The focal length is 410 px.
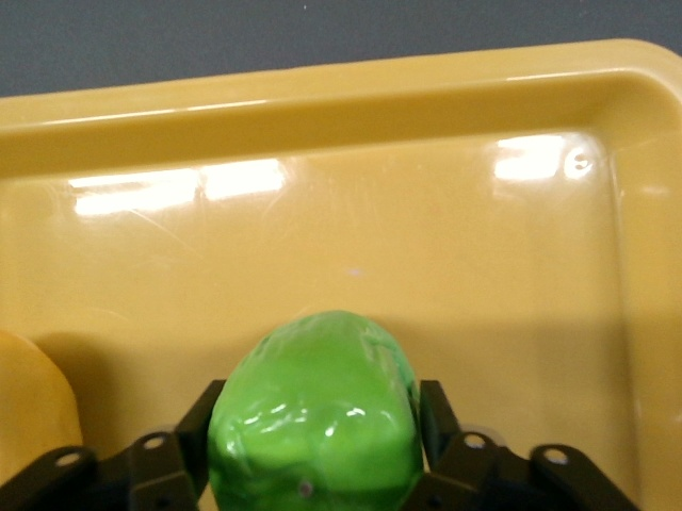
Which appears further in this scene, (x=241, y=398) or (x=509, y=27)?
(x=509, y=27)

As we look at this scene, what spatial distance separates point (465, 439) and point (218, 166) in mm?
149

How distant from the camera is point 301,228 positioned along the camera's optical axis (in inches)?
7.29

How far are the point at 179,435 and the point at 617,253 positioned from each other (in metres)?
0.185

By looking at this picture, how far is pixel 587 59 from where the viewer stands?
0.155 m

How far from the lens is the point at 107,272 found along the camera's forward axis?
0.622 ft

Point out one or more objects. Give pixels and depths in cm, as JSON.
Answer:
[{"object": "green apple", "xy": [314, 415], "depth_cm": 11.0}]

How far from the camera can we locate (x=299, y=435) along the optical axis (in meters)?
0.108

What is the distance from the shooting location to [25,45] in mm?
195

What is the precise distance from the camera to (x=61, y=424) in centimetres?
16.3

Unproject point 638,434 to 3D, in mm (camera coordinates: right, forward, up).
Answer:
(128, 177, -77)

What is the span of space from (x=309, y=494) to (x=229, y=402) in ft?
0.108

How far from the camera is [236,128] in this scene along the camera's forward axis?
0.559ft

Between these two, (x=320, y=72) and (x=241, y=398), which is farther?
(x=320, y=72)

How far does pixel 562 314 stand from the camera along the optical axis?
0.589 feet

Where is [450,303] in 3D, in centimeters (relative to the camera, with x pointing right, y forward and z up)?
(4.7, 18.2, -2.1)

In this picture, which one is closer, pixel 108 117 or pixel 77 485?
pixel 77 485

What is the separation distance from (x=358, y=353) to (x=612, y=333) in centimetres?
12.5
